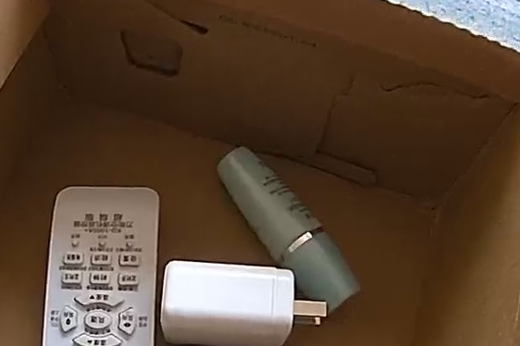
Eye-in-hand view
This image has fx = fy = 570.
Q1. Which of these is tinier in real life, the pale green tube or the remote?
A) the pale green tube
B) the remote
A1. A

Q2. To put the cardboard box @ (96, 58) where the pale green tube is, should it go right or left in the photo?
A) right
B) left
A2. A

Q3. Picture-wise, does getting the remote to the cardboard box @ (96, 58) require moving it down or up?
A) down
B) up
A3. B

